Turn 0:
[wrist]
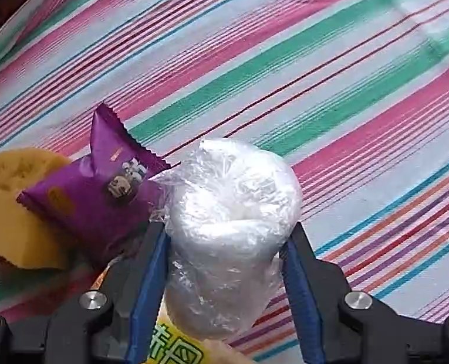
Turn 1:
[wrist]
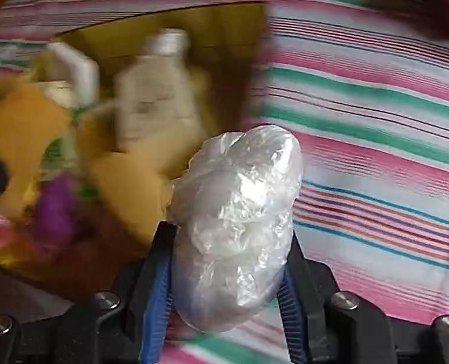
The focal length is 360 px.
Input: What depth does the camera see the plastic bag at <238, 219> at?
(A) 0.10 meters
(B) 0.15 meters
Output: (A) 0.10 meters
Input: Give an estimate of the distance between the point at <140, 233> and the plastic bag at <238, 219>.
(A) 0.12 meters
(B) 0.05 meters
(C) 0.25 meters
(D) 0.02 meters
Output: (A) 0.12 meters
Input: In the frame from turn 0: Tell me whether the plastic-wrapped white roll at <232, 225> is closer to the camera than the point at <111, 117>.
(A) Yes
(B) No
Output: (A) Yes
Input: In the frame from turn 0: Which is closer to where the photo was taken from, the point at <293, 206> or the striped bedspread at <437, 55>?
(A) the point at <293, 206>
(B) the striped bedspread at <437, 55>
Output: (A) the point at <293, 206>
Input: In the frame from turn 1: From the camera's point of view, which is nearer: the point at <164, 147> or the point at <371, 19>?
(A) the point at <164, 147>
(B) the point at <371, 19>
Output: (A) the point at <164, 147>
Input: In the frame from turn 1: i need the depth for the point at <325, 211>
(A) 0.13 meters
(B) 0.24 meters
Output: (B) 0.24 meters
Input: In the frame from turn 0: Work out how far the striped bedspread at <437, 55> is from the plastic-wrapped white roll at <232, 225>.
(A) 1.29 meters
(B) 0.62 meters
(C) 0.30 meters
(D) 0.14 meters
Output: (D) 0.14 meters
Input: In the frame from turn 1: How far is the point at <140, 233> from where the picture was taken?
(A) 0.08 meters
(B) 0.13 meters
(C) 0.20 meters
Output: (C) 0.20 meters
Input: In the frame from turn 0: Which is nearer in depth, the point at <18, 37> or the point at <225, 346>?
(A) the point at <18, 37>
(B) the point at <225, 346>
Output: (B) the point at <225, 346>
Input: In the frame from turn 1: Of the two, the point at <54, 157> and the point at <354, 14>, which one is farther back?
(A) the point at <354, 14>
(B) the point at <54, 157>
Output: (A) the point at <354, 14>
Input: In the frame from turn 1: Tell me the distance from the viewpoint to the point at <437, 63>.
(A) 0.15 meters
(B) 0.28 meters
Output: (B) 0.28 meters
